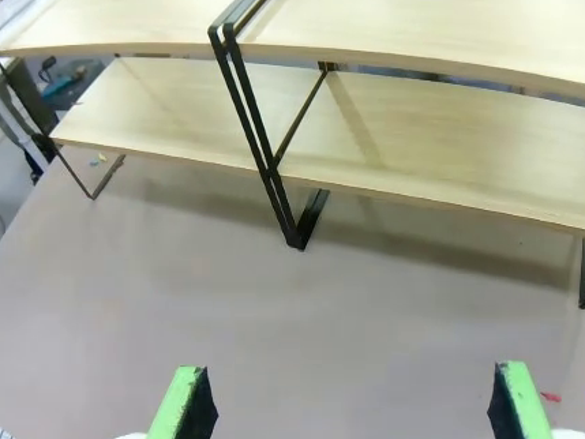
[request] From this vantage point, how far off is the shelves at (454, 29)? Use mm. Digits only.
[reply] 381
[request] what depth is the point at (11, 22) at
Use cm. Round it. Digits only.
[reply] 59
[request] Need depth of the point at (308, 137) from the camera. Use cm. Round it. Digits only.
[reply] 60
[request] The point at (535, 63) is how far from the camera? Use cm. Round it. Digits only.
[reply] 34
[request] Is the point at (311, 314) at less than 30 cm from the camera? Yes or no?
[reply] No.
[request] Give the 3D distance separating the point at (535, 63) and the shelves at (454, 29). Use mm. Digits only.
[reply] 77
